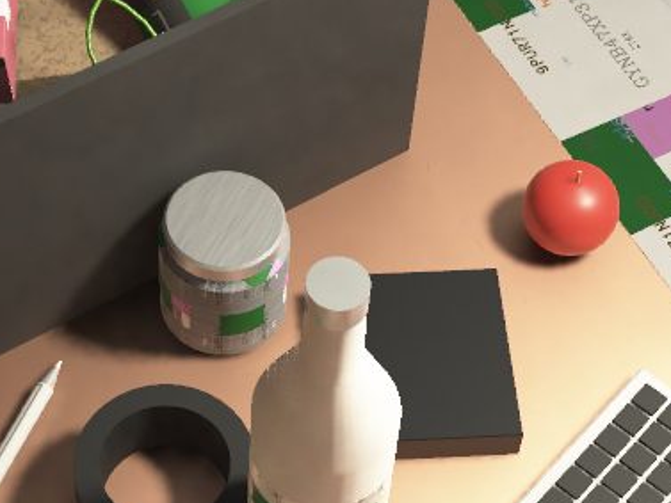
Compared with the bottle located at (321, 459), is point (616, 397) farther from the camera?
Yes.
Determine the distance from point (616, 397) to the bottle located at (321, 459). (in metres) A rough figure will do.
0.3 metres.
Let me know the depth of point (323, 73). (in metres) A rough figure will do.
1.2 metres.
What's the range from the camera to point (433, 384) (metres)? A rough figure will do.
1.2 metres.
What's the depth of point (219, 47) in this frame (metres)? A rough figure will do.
1.1 metres.
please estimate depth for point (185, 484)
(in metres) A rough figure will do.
1.2 metres.
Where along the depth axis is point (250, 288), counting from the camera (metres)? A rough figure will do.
1.2 metres.
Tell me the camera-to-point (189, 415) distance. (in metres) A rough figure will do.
1.2 metres.
